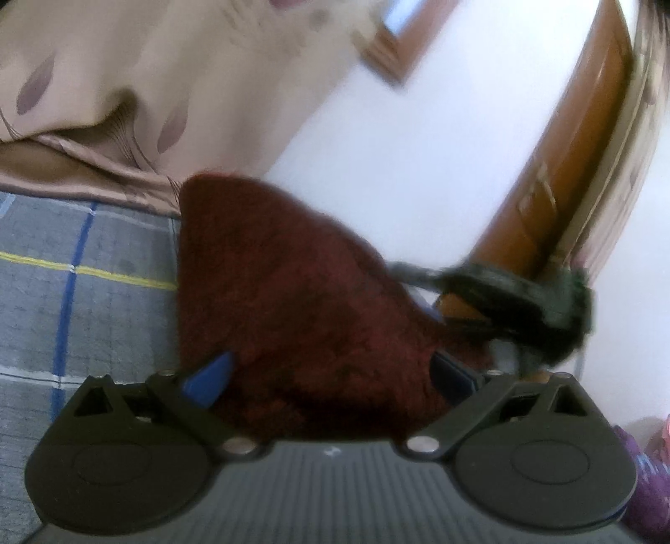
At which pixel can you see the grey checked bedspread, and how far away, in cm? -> x=84, y=293, 19.1 cm
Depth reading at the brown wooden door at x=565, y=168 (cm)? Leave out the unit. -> 82.0
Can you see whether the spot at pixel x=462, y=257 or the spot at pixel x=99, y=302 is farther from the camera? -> spot at pixel x=462, y=257
